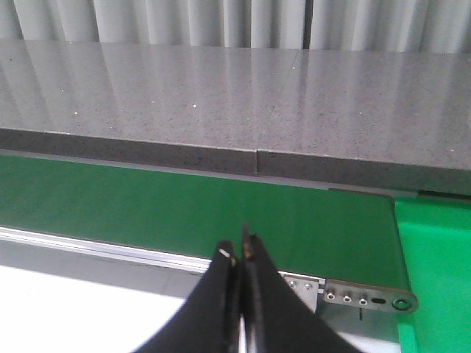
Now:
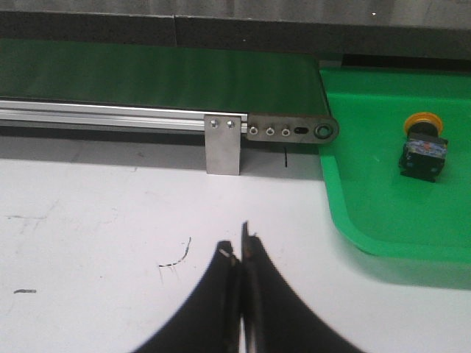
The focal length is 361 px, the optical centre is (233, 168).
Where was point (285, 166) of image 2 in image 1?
[360, 320]
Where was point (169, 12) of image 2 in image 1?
[252, 145]
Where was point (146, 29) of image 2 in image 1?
[230, 159]
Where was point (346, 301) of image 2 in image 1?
out of view
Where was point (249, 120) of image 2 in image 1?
[326, 286]
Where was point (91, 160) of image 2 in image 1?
[178, 293]
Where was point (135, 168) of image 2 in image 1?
hidden
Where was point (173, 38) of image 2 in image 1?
[254, 167]
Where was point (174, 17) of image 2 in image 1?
[256, 151]
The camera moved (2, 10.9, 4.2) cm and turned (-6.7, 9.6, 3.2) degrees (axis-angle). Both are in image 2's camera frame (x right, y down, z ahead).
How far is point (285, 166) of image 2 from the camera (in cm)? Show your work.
In image 1: (360, 320)
Lens distortion: small
Without the rotation = (360, 320) rotated by (6.7, -9.6, -3.2) degrees = (298, 262)
Parallax in y = 262 - 166 = 96 px
Pixels from centre = 262 - 168 = 94 px
Depth = (focal length × move down - pixels from centre × move ahead) / parallax = (361 × 10.9 - 94 × 4.2) / 96 = (3934.9 - 394.8) / 96 = 3540.1 / 96 = 36.9 cm
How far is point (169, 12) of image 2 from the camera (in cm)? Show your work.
In image 1: (252, 145)
Lens distortion: small
Without the rotation = (252, 145) rotated by (6.7, -9.6, -3.2) degrees = (189, 102)
Parallax in y = 102 - 12 = 90 px
Pixels from centre = 102 - 168 = -66 px
Depth = (focal length × move down - pixels from centre × move ahead) / parallax = (361 × 10.9 - (-66) × 4.2) / 90 = (3934.9 - (-277.2)) / 90 = 4212.1 / 90 = 46.8 cm
